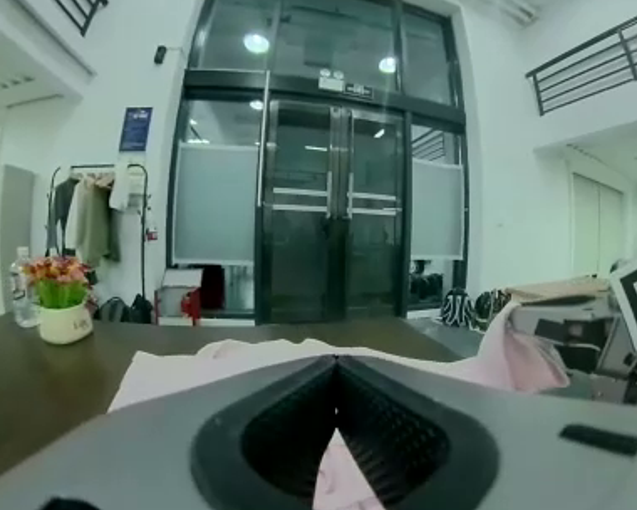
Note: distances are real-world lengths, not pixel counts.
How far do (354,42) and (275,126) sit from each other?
161.1cm

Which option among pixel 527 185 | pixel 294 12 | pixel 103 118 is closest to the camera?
pixel 103 118

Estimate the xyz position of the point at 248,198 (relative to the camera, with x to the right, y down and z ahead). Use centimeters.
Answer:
(-72.1, -57.1, 252.6)

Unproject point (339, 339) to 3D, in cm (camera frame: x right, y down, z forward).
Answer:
(5.0, 20.7, 60.7)

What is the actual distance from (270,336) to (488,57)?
169.22 inches

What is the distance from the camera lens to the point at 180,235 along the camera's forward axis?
2.445 m

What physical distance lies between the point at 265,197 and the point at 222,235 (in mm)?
599

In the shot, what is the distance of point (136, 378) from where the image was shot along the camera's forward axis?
13.54 inches

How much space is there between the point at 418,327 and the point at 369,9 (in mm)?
4197

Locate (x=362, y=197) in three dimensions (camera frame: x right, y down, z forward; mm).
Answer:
(486, -631, 2692)

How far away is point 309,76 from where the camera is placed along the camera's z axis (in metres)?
2.412

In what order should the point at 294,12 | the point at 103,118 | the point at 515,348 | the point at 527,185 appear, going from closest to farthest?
the point at 515,348 < the point at 103,118 < the point at 294,12 < the point at 527,185

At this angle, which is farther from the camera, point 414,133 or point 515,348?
point 414,133

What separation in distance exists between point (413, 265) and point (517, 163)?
6.658 feet

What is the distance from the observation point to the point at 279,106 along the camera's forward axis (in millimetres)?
2433

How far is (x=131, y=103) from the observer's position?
1892 millimetres

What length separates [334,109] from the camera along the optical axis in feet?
8.282

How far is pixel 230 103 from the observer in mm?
2383

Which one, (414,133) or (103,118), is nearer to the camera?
(103,118)

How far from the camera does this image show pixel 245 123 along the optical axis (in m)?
2.436

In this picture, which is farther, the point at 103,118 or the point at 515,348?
the point at 103,118

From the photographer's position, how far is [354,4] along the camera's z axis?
248.4cm

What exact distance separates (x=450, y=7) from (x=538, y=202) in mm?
3179
